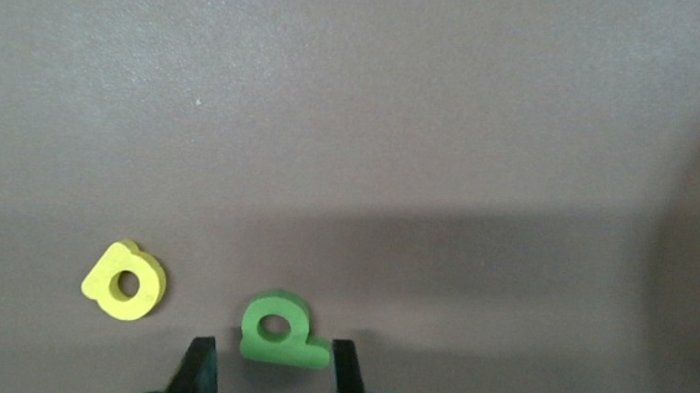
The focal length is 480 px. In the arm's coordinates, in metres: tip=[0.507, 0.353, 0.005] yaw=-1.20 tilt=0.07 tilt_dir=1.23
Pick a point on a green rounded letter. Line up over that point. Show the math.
Green rounded letter: pixel (280, 330)
Spot straight below the gripper: (277, 360)
Error right in the picture ~ 0.000 m
Error up in the picture ~ 0.009 m
Picture right, in the arm's axes = (cos(yaw), sin(yaw)) = (cos(-1.20), sin(-1.20)) = (0.362, -0.932)
Picture up, in the arm's axes = (-sin(yaw), cos(yaw)) = (0.932, 0.362)
Move = error right * picture right + error up * picture up = 0.000 * (0.362, -0.932) + 0.009 * (0.932, 0.362) = (0.008, 0.003) m
Goal = tip + move = (0.507, 0.353) + (0.008, 0.003) = (0.515, 0.356) m
Distance to move = sqrt(0.008**2 + 0.003**2) = 0.009 m
Lined up before the move (within 0.02 m)? 0.009 < 0.02, so yes
